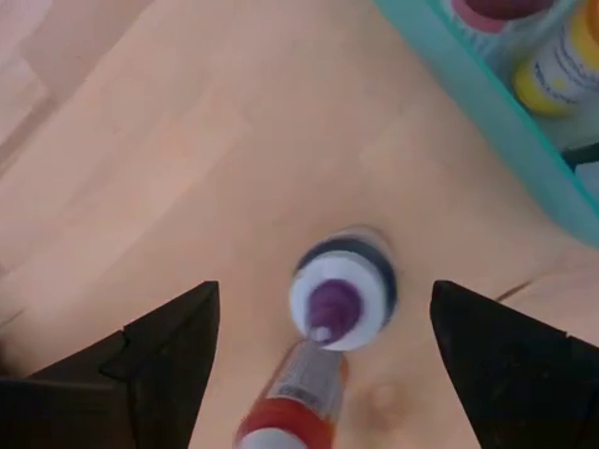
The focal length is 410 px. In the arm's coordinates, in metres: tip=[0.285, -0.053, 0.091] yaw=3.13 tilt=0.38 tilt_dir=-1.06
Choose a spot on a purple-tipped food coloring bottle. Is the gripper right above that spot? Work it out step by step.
Purple-tipped food coloring bottle: pixel (341, 293)
Where the gripper would land: (317, 290)
Error right in the picture ~ 0.007 m
Error up in the picture ~ -0.001 m
Picture right, in the arm's axes = (cos(yaw), sin(yaw)) = (cos(3.13), sin(3.13)) = (-1.000, 0.012)
Picture up, in the arm's axes = (-sin(yaw), cos(yaw)) = (-0.012, -1.000)
Move = error right * picture right + error up * picture up = 0.007 * (-1.000, 0.012) + (-0.001) * (-0.012, -1.000) = (-0.007, 0.001) m
New position = tip + move = (0.285, -0.053) + (-0.007, 0.001) = (0.278, -0.052) m
Distance to move = sqrt((-0.007)**2 + 0.001**2) = 0.007 m
Lined up (within 0.02 m)? 0.007 < 0.02, so yes
